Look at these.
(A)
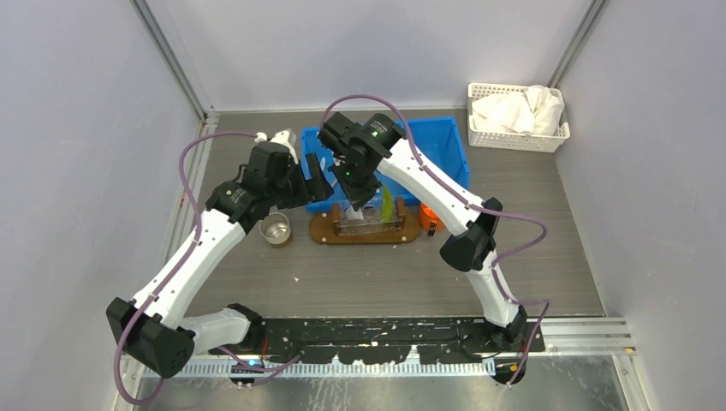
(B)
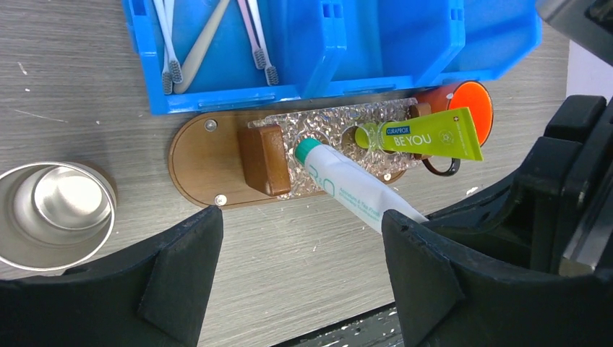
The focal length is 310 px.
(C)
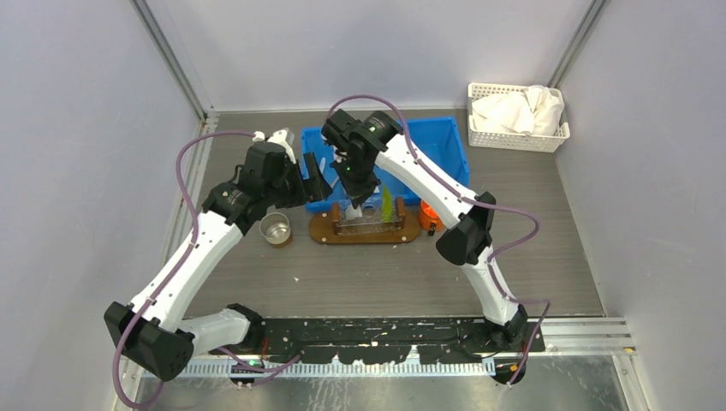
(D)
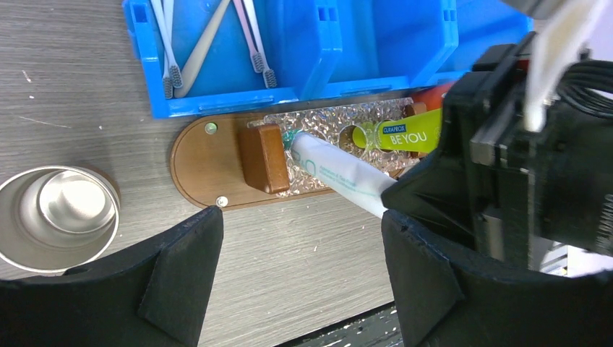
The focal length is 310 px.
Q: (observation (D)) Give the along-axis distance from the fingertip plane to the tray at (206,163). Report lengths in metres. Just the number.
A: 0.131
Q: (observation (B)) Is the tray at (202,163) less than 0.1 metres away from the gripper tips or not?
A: no
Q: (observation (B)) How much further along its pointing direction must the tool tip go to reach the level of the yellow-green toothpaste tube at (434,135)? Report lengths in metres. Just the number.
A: 0.116
